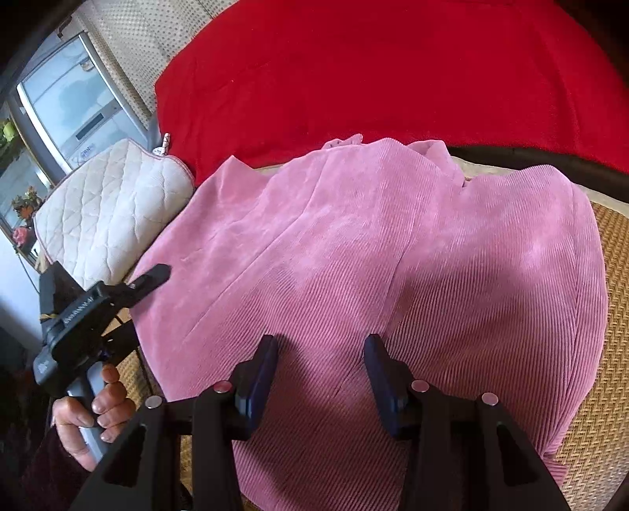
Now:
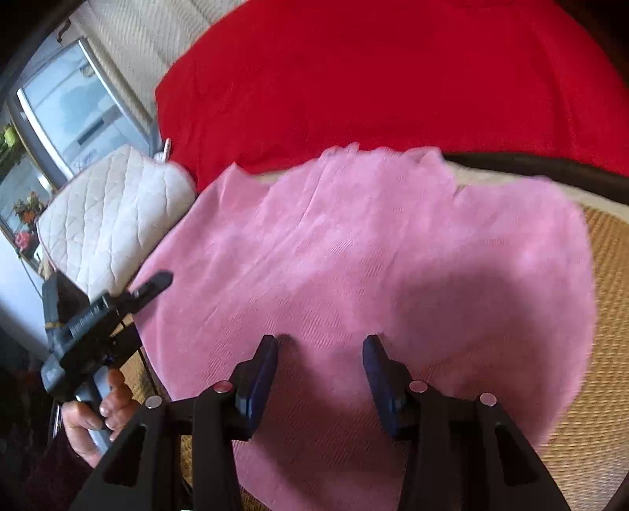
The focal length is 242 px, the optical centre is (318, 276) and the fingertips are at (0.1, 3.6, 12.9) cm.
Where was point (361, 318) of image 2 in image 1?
[364, 317]
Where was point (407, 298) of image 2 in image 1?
[412, 295]
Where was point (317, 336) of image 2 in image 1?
[317, 335]
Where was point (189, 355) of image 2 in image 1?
[186, 353]
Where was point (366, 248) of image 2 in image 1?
[373, 243]
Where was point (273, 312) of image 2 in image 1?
[274, 309]
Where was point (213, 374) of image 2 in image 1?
[211, 373]
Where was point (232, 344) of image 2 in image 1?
[232, 343]
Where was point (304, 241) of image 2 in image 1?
[307, 232]
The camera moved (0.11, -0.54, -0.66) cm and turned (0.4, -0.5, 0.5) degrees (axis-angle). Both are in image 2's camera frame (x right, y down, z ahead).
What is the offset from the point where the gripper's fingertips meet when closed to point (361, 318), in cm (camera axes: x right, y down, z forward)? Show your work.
Match in image 1: (364, 317)
Lens distortion: small
With the camera's turn undone = (364, 317) rotated by (-0.4, 0.5, -0.5) degrees = (367, 318)
Disparity in x = 367 - 361 = 6 px, too small to triangulate
Depth ≈ 13.3 cm
Right of the camera = (x - centre x) · depth / focal length = (361 - 318) · 13.3 / 242 = 2.4 cm
Down from the camera = (y - centre y) · depth / focal length = (318 - 276) · 13.3 / 242 = 2.3 cm
Offset = (right, down, depth) - fingertips = (2.4, 2.3, 13.3) - (0.1, 3.6, 12.9) = (2.3, -1.3, 0.4) cm
Would the fingertips close on that exact spot? maybe
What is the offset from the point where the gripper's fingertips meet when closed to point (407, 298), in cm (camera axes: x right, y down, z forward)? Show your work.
Match in image 1: (412, 295)
Lens distortion: small
With the camera's turn undone = (412, 295) rotated by (-0.4, 0.5, -0.5) degrees = (415, 296)
Disparity in x = 415 - 407 = 8 px, too small to triangulate
Depth ≈ 13.2 cm
Right of the camera ≈ 5.1 cm
Down from the camera ≈ 1.3 cm
Offset = (right, down, depth) - fingertips = (5.1, 1.3, 13.2) - (0.1, 3.6, 12.9) = (5.0, -2.3, 0.3) cm
Would the fingertips close on that exact spot? no
